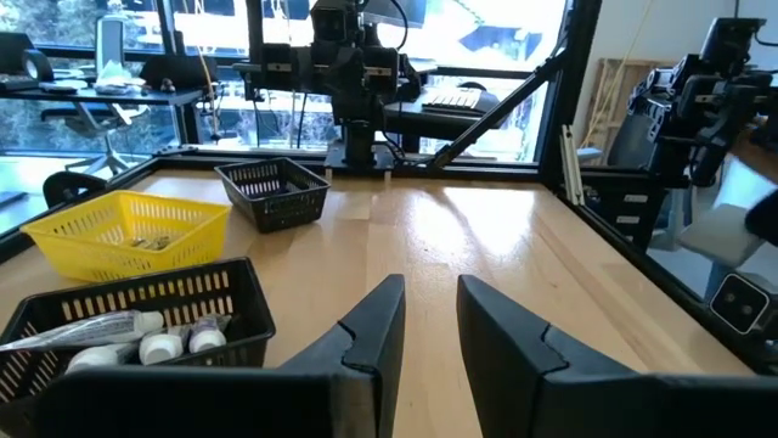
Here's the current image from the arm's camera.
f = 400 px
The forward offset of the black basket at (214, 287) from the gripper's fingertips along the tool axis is 201 mm.
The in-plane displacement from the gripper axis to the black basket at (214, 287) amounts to 164 mm left and 112 mm down.
